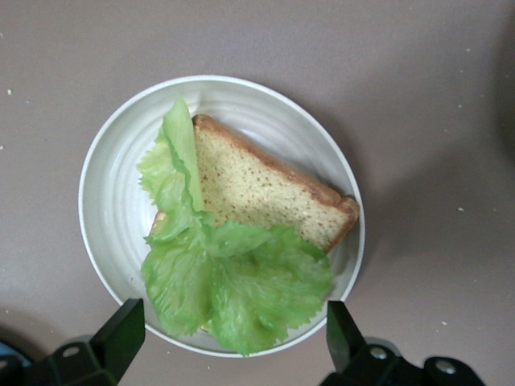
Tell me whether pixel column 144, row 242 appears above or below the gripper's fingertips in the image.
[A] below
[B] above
B
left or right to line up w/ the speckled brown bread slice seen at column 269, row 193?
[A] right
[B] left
A
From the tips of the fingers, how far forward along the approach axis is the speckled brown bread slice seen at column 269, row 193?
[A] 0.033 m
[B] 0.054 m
A
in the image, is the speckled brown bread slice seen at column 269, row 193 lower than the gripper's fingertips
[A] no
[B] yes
A
